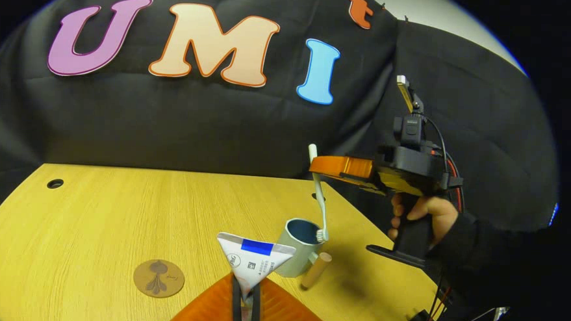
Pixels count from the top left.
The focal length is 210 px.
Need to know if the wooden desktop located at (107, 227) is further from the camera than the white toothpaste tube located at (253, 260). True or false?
True
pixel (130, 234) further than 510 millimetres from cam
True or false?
False
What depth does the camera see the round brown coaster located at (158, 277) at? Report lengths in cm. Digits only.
21.6
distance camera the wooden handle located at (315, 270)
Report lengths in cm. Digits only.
26.6
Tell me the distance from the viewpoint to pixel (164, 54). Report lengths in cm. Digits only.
42.3
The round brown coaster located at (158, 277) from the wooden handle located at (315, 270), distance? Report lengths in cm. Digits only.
23.8
